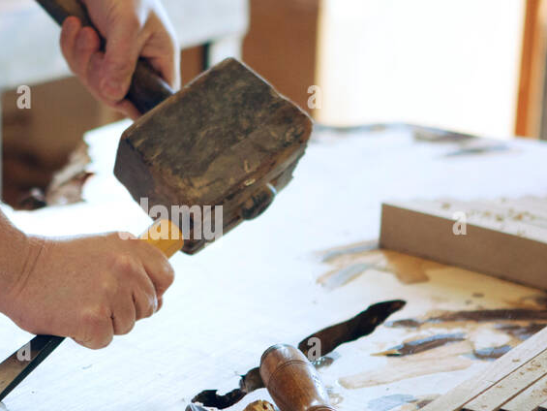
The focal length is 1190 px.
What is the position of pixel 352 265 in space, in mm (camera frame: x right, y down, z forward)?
(119, 90, 1809)

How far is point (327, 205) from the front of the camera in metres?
2.07

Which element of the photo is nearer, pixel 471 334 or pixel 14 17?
pixel 471 334

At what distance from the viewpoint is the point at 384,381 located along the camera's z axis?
1.44m

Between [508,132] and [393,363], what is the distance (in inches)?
101

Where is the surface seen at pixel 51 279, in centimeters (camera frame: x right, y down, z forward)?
(-24, 8, 127)

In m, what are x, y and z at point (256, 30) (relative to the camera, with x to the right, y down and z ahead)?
(-0.05, -0.49, 3.41)

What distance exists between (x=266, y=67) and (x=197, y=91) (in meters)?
2.02

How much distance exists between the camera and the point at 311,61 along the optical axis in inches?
129

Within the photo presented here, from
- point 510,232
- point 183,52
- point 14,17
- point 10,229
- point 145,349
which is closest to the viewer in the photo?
point 10,229

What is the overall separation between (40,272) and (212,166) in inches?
9.5

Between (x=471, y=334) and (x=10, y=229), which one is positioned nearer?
(x=10, y=229)

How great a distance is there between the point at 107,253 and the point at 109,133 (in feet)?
3.33

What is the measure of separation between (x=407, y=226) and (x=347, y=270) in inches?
5.3

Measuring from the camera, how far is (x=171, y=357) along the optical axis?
148 centimetres

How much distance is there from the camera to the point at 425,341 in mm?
1554

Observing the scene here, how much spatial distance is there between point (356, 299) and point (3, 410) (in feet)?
1.85

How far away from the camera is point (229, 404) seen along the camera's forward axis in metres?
1.35

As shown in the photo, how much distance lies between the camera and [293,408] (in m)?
1.27

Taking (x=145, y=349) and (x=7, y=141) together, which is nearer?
(x=145, y=349)

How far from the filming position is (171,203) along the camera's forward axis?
137 centimetres

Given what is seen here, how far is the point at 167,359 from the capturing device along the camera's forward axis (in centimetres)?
147

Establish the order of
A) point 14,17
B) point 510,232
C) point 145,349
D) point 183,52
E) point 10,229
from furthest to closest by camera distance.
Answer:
point 183,52, point 14,17, point 510,232, point 145,349, point 10,229
